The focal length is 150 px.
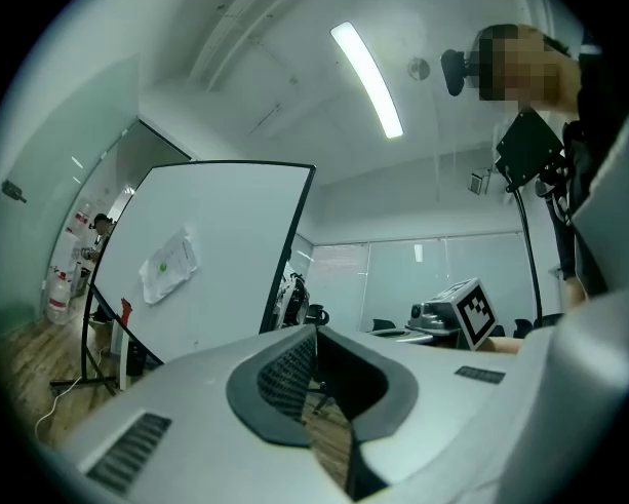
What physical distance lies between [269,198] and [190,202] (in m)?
0.354

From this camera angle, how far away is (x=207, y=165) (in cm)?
60.2

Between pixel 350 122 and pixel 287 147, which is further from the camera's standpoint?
pixel 287 147

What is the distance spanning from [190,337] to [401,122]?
76.47 inches

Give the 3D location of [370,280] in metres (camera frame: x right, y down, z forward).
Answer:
(0.788, 0.406, 2.073)

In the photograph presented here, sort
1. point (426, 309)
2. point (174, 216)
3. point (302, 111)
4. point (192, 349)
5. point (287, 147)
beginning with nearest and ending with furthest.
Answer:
point (426, 309) → point (192, 349) → point (174, 216) → point (302, 111) → point (287, 147)

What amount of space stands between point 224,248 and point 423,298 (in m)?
2.048

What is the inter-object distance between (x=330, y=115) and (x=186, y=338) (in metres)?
2.606

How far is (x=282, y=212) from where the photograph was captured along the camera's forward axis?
1.642ft

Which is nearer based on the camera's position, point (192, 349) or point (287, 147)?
point (192, 349)

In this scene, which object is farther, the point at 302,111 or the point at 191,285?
the point at 302,111

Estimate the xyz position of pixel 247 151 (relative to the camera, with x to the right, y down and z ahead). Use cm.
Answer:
(-96.7, -144.4, 189.8)

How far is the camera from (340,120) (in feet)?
5.762

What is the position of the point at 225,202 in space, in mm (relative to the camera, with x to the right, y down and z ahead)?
(-335, -184, 522)

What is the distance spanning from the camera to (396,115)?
3.186 ft

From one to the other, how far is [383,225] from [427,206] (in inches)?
27.98

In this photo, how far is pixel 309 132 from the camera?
2.034 meters

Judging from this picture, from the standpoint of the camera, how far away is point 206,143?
4.638 ft

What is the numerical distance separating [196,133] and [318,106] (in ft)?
5.187

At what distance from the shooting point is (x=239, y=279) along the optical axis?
428 mm

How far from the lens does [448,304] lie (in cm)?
14.1

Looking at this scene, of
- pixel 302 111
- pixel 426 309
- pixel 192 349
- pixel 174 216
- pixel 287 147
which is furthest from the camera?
pixel 287 147

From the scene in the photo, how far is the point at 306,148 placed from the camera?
2314 mm
